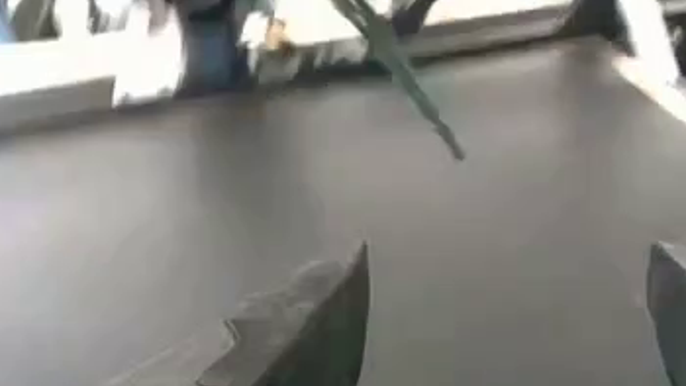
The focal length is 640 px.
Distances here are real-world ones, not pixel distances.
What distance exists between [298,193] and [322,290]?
0.35m

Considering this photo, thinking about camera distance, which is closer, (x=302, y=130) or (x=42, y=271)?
(x=42, y=271)

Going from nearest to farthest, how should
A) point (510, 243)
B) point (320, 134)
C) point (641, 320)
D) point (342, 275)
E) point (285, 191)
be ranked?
point (342, 275)
point (641, 320)
point (510, 243)
point (285, 191)
point (320, 134)

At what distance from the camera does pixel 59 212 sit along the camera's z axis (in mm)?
453

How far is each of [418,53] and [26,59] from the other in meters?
0.36

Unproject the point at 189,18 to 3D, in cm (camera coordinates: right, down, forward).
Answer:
(-12.2, -14.2, 53.8)

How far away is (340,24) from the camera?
606 millimetres

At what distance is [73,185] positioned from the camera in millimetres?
478

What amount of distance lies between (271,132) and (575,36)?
31.2 cm

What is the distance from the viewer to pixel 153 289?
381 millimetres

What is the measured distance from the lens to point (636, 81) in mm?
517

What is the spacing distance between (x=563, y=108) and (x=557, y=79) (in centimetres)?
5.4

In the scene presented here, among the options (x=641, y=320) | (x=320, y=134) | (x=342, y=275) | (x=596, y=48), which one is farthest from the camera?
(x=596, y=48)

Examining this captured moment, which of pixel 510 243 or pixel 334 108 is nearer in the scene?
pixel 510 243

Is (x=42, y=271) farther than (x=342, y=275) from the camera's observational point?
Yes

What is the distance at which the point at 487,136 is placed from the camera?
0.47 meters

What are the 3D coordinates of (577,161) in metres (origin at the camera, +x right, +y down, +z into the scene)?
(0.166, -0.022, 0.430)

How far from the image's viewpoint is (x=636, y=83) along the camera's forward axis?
0.51 metres

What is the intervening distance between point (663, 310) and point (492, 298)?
0.25 meters

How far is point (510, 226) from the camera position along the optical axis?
1.253 feet

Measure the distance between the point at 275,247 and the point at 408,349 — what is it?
115 mm

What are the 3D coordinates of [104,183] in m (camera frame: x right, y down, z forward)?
(-0.162, -0.008, 0.476)

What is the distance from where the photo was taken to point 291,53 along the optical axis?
58.2cm
